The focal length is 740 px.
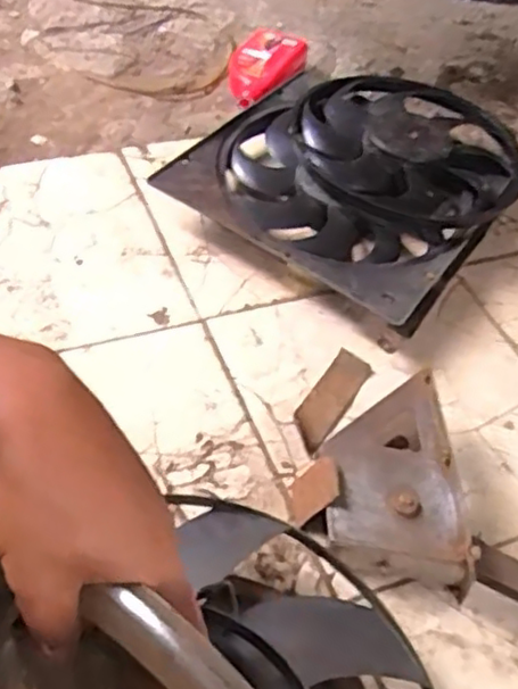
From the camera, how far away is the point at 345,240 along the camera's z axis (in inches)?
43.18

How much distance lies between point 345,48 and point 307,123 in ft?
1.191

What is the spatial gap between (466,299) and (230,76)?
590mm

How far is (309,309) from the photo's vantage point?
1.017m

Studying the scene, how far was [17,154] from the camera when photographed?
110.5 centimetres

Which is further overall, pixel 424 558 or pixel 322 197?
pixel 322 197

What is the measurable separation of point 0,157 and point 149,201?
238mm

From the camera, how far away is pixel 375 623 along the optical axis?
2.265ft

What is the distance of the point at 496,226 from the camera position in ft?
3.820

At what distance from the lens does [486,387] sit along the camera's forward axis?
0.966 m

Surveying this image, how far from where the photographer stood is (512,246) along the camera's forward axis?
1153mm

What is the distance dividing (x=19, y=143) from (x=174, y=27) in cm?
47.4

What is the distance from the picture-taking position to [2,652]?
46.1 centimetres

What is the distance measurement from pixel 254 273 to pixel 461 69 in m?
0.711

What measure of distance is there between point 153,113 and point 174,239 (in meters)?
0.298

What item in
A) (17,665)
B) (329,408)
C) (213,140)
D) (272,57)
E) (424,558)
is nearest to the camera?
(17,665)

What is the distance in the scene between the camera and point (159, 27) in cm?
140.0

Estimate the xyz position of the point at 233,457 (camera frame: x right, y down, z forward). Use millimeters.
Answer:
(-29, 129, 857)

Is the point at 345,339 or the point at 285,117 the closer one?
the point at 345,339

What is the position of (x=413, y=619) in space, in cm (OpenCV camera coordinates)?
(15.5, 27.6, 76.9)

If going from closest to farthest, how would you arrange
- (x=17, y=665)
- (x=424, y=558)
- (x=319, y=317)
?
(x=17, y=665) → (x=424, y=558) → (x=319, y=317)

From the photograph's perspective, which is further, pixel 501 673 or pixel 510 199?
pixel 510 199

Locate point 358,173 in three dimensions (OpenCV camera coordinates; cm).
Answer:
(14.6, -25.3, 108.1)
